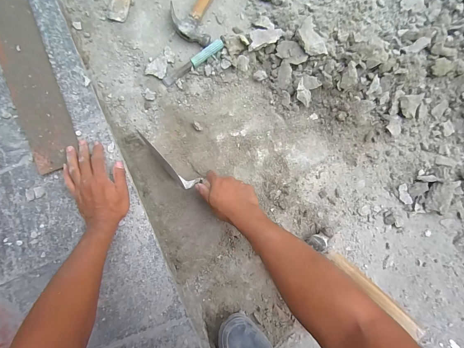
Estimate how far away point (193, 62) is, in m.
0.539
